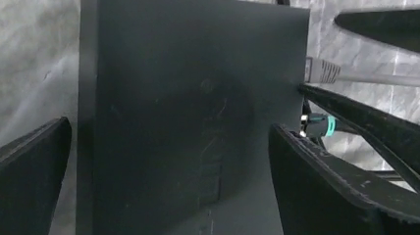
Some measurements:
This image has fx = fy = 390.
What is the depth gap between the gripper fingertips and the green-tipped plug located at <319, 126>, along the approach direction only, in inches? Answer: 1 in
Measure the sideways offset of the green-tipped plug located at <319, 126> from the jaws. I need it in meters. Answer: 0.08 m right
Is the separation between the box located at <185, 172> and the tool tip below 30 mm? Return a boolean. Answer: true
